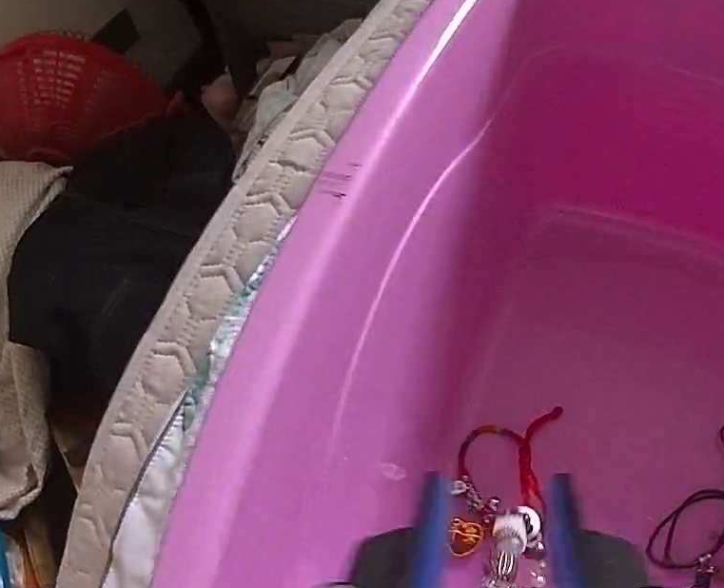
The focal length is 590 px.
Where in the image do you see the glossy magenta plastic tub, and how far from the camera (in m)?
(686, 136), 0.260 m

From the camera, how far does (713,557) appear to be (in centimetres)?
23.5

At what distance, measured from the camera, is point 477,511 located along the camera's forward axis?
10.77 inches

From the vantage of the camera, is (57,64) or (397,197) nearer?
(397,197)

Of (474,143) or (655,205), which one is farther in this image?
(655,205)

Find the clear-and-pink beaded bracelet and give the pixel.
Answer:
(510, 578)

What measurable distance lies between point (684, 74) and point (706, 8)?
4.0cm

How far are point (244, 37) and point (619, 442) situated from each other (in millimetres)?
834

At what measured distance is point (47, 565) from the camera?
0.623 meters

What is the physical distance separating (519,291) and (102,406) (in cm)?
48.2

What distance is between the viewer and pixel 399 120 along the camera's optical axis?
0.160 m

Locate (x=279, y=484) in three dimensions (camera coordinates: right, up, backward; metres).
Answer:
(-0.022, -0.046, -0.139)

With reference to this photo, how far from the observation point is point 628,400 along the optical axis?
0.284m

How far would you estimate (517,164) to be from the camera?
0.286m

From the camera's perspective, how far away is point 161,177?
66.1cm

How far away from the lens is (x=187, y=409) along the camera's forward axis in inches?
13.04

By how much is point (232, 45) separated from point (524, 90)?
0.753 metres

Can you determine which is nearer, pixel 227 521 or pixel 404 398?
pixel 227 521

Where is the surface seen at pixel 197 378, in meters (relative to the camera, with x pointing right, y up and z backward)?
(-0.100, -0.048, -0.339)
